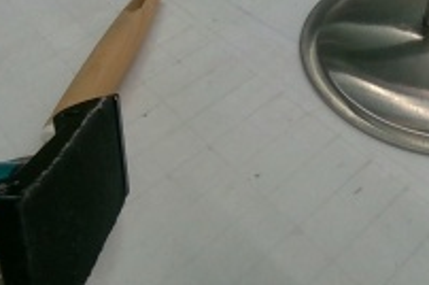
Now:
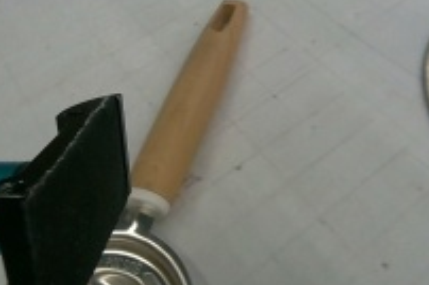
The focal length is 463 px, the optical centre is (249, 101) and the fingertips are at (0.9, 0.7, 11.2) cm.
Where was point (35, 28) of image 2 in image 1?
out of view
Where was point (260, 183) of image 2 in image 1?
[162, 125]
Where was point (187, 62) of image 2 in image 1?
[105, 36]
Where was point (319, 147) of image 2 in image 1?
[212, 96]
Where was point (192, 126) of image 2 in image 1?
[104, 81]
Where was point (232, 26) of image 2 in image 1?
[144, 9]
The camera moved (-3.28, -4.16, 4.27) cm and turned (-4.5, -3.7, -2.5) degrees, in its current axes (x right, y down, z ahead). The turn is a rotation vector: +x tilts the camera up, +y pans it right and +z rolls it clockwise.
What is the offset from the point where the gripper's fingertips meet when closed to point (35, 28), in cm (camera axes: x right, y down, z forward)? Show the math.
Match in image 1: out of view, so can't triangulate
Depth by eye ≈ 26.2 cm
Right of the camera = (x − centre x) × depth / focal length = (35 − 249) × 26.2 / 463 = -12.1 cm
Down from the camera = (y − centre y) × depth / focal length = (28 − 101) × 26.2 / 463 = -4.1 cm
From the fingertips = (right, down, depth) − fingertips = (-12.1, -4.1, 26.2) − (0.9, 0.7, 11.2) = (-13.0, -4.8, 15.0) cm
If I closed now, would that point be between the fingertips? no
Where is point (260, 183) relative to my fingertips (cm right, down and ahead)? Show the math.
Match in image 1: (162, 125)
Lens distortion: small
Corrected for the turn = (162, 125) rotated by (4.5, 3.7, 2.5) degrees = (193, 85)
Parallax in y = 85 − 183 = -98 px
Pixels from centre = 85 − 101 = -16 px
Depth = (focal length × move down − pixels from centre × move ahead) / parallax = (463 × (-4.16) − (-16) × 4.27) / (-98) = (-1926.08 − (-68.32)) / (-98) = -1857.76 / (-98) = 19.0 cm
Right of the camera = (x − centre x) × depth / focal length = (260 − 249) × 19.0 / 463 = 0.5 cm
Down from the camera = (y − centre y) × depth / focal length = (183 − 101) × 19.0 / 463 = 3.4 cm
From the fingertips = (right, down, depth) − fingertips = (0.5, 3.4, 19.0) − (0.9, 0.7, 11.2) = (-0.4, 2.7, 7.8) cm
If I closed now, would that point be between the fingertips? no
